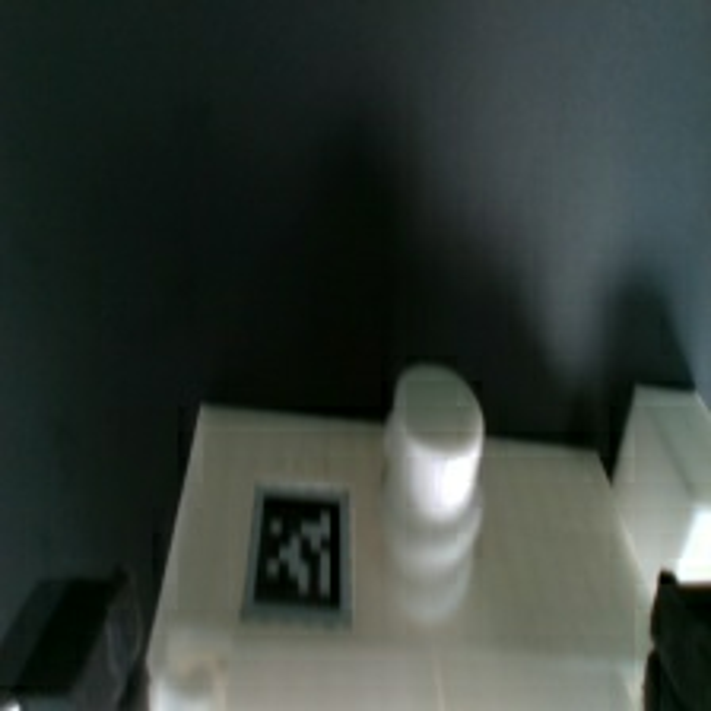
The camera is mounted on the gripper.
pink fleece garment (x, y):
pink fleece garment not found
